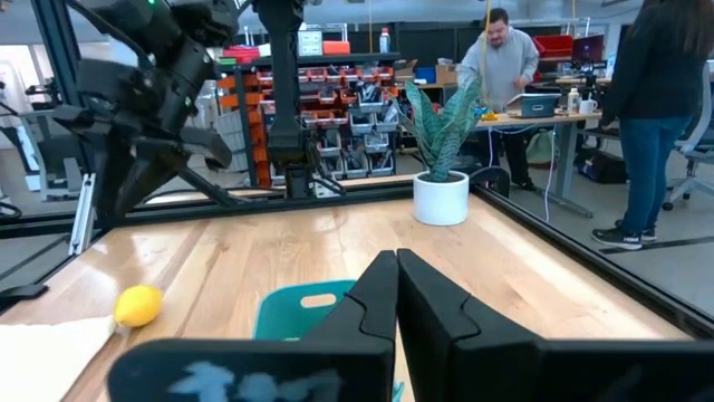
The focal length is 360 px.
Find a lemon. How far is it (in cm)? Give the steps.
Pixel: (137, 307)
Edges: (136, 326), (140, 285)
Size in pixels = sqrt((140 - 136)^2 + (326 - 285)^2) = 41 px
Real size: about 4.0 cm
Depth = focal length * real size / size in pixels = 360 * 4.0 / 41 = 35.1 cm
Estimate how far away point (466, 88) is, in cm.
53.1
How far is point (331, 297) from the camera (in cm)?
36.3
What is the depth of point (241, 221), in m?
0.631
